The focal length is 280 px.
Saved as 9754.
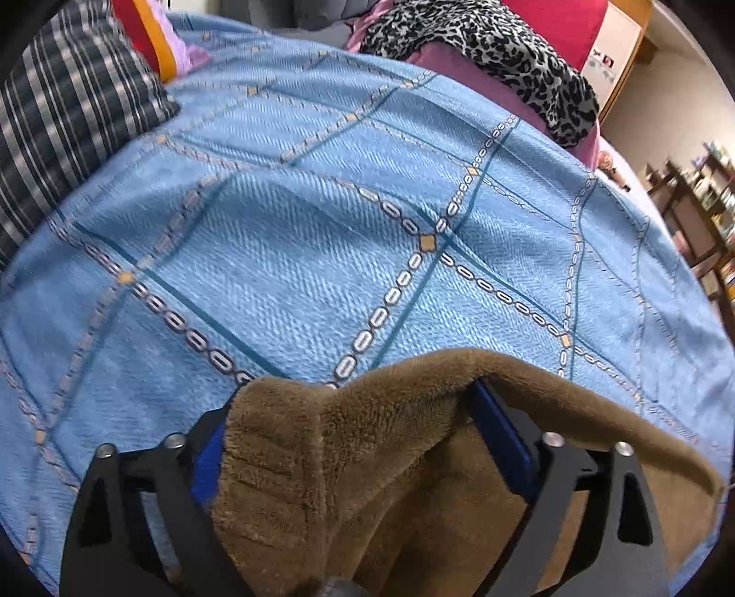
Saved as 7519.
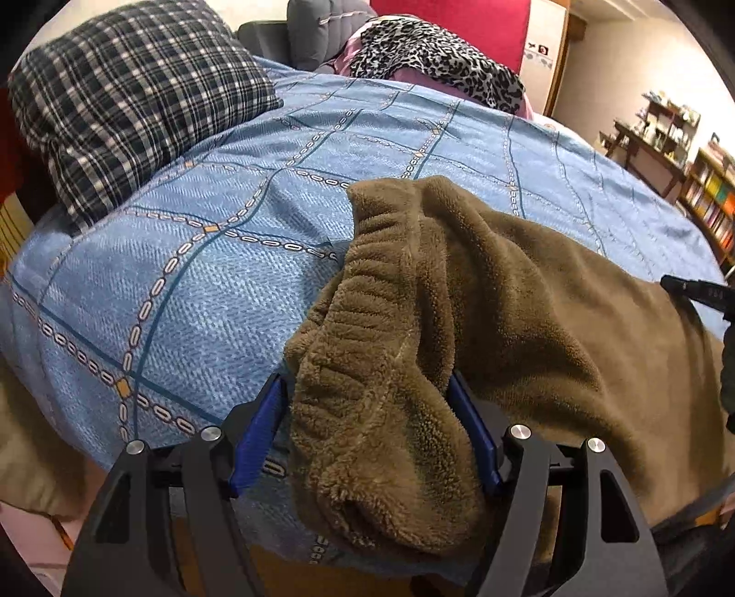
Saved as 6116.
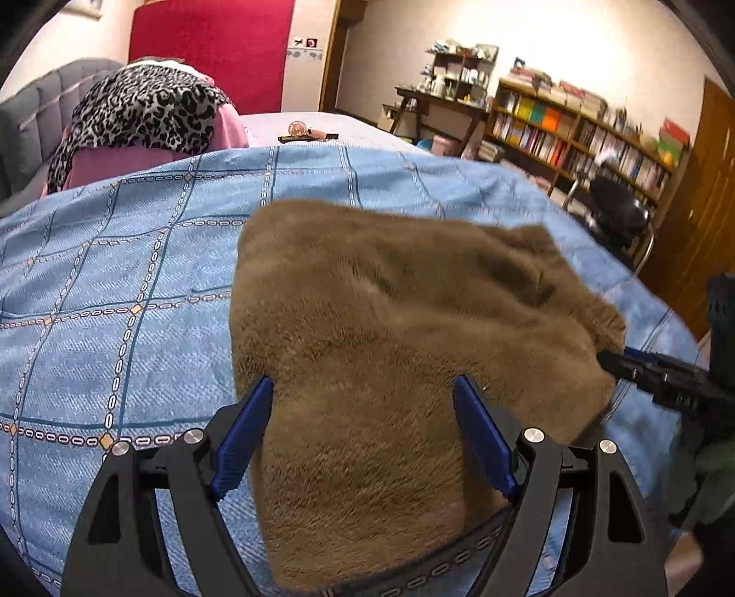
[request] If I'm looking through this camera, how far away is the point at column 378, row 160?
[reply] 49.9 cm.
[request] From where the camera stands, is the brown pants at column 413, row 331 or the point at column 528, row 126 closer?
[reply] The brown pants at column 413, row 331.
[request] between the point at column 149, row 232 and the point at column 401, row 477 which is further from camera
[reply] The point at column 149, row 232.
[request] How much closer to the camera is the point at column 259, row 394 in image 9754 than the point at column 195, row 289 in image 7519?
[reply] 6.8 cm.
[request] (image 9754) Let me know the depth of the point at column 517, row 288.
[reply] 18.5 cm.
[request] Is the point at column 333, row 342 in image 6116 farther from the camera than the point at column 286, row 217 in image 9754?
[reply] No.
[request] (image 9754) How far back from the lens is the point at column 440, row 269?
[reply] 17.5 cm.
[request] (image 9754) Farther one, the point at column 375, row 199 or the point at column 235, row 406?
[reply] The point at column 375, row 199.
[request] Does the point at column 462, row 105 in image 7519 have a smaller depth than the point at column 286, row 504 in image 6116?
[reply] No.
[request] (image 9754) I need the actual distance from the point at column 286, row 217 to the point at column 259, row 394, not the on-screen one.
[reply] 11.3 cm.
